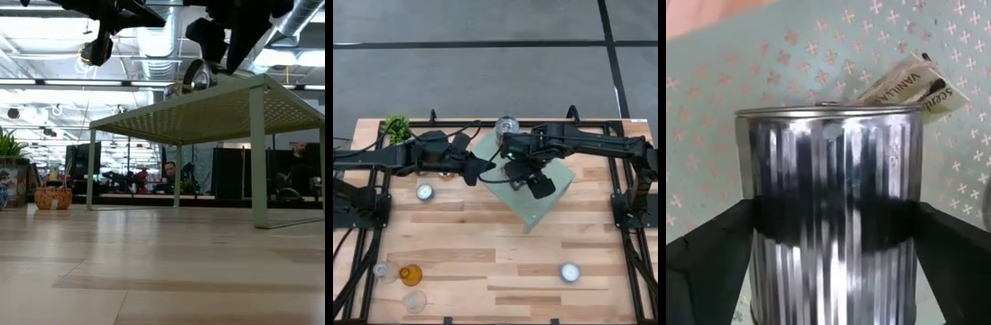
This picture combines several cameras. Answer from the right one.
Camera frame question: should the TCP go up or down to point at the ribbed silver tin seen at (831, 198)?
A: down B: up
Answer:
B: up
How far away does the ribbed silver tin seen at (831, 198) sit from the point where this was shot?
A: 3 inches B: 2 inches
Answer:
A: 3 inches
